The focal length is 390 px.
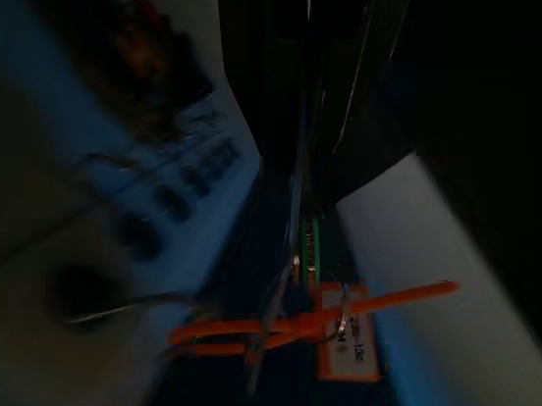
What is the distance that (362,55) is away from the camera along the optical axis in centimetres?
6.9

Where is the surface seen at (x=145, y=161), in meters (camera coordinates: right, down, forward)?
(-0.067, -0.022, 0.207)

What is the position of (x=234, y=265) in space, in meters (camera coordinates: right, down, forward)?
(-0.022, 0.038, 0.235)

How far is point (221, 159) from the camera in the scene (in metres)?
0.326

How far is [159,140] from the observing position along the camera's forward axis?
237 mm

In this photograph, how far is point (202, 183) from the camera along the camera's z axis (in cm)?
26.4

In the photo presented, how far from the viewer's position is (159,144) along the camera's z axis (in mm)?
234

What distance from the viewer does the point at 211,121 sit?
361mm

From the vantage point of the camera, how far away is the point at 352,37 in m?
0.067

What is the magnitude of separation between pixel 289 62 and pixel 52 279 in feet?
0.308

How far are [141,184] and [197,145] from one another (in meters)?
0.109

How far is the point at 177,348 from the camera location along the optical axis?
144 mm

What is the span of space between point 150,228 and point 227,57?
0.121m

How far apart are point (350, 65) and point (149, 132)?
18.2cm

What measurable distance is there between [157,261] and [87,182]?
0.043m

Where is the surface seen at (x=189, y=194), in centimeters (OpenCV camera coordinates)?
(-4.9, -0.5, 23.6)

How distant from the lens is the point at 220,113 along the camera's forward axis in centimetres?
40.4

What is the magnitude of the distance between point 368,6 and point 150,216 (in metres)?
0.144
